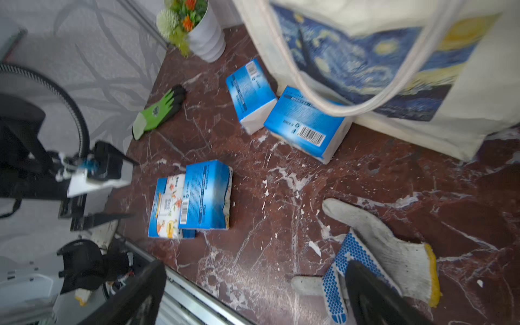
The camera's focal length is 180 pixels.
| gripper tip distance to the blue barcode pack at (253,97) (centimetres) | 34.8 |
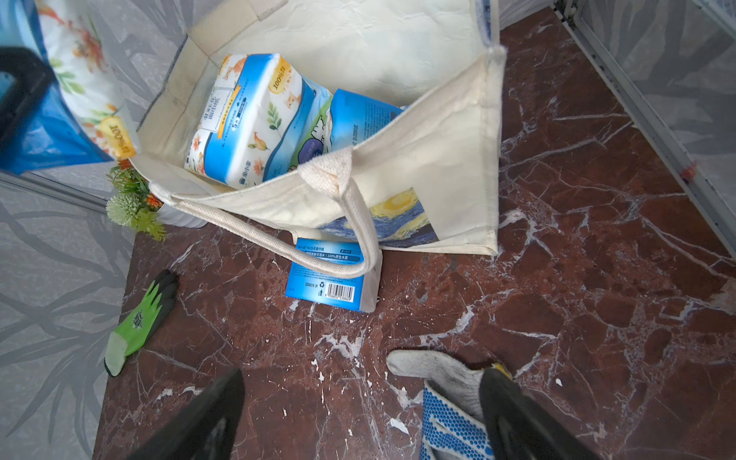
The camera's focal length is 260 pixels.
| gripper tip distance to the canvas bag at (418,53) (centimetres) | 32.2 |
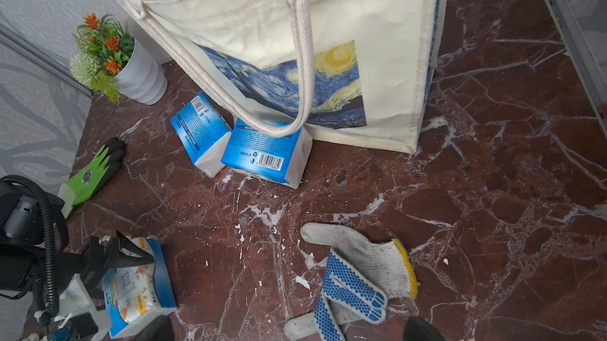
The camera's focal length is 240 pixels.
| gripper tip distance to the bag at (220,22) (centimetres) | 22.1 |
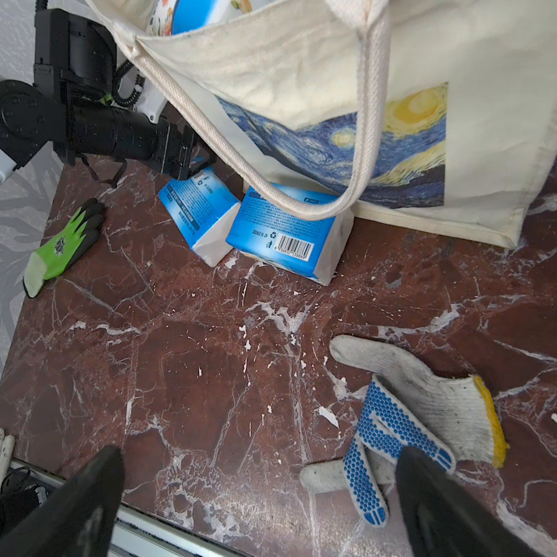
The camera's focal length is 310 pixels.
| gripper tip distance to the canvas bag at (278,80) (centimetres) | 19.9 |
